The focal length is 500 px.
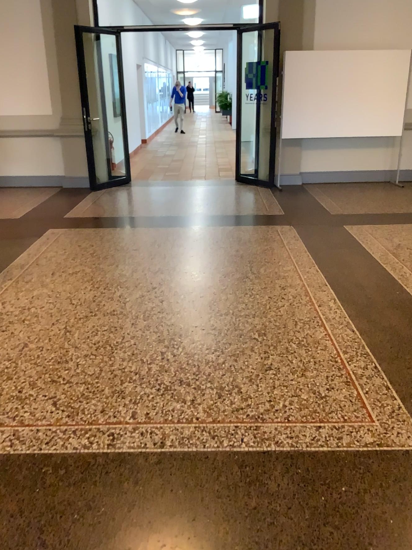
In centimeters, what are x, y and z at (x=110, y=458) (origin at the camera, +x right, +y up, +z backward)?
(-41, -77, -212)

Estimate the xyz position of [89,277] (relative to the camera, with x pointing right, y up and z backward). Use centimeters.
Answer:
(-97, -2, -414)

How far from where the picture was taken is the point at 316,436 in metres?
2.23

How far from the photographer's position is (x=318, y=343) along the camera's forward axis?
3053mm

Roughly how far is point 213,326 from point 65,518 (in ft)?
5.45

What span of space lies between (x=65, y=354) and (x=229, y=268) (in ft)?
5.90

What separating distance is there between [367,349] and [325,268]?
1.42 metres

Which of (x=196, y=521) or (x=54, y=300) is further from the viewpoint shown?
(x=54, y=300)

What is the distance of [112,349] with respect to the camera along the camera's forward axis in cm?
299

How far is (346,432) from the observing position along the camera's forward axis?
2.25 metres

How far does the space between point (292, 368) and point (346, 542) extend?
1133mm

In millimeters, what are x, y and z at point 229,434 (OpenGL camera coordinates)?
(106, -716, -2253)

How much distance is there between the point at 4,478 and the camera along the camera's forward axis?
2.01 meters

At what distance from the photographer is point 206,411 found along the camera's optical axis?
2419mm

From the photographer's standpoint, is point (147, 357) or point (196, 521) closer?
point (196, 521)

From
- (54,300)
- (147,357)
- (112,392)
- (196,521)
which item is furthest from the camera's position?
(54,300)

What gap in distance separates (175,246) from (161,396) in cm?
250

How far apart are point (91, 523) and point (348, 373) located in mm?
1543

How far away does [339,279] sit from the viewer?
4027 mm

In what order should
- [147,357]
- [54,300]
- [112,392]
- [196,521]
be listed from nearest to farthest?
[196,521] → [112,392] → [147,357] → [54,300]

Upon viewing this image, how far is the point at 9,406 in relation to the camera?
8.11ft

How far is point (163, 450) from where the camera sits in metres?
2.16

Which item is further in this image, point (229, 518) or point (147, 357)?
point (147, 357)
